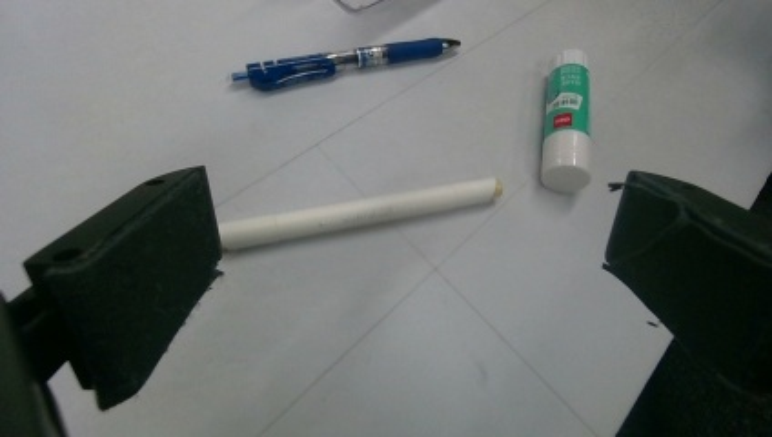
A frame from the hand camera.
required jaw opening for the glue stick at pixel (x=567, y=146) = 2 cm.
